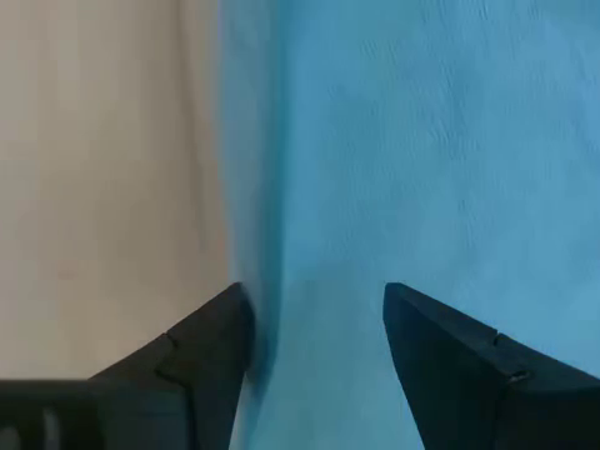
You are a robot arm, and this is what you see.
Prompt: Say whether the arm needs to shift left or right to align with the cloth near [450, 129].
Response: Right.

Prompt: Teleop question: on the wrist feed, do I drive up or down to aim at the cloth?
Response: Up.

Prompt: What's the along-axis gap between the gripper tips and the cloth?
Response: 0.057 meters.

